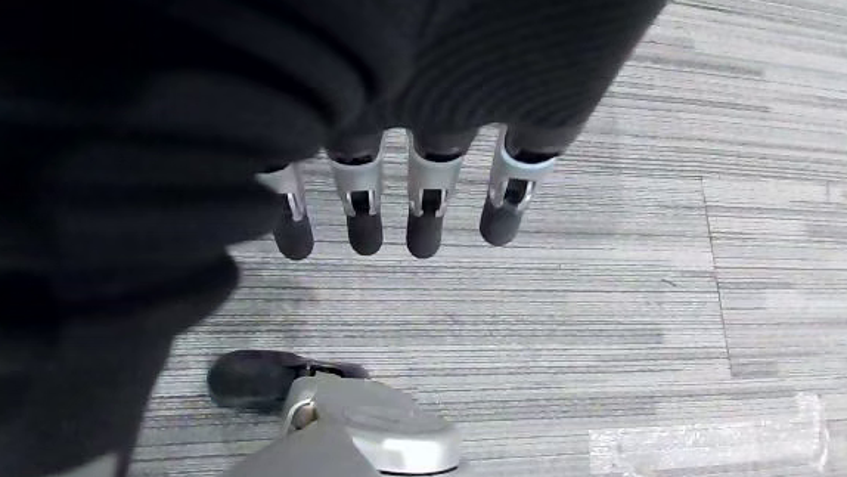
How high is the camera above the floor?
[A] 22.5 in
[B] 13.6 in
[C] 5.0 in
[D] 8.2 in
A
